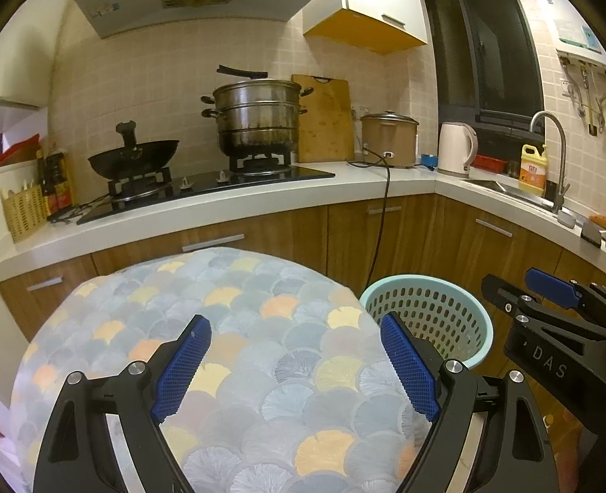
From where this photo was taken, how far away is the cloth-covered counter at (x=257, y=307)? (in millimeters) 338 millimeters.
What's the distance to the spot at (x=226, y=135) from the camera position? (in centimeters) 69.0 centimeters.
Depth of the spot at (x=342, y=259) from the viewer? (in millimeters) 718 millimeters.
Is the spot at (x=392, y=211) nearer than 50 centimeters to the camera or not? No.
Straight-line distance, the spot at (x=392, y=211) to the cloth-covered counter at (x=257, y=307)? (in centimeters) 56.5 centimeters.
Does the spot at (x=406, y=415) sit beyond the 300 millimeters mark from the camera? No.
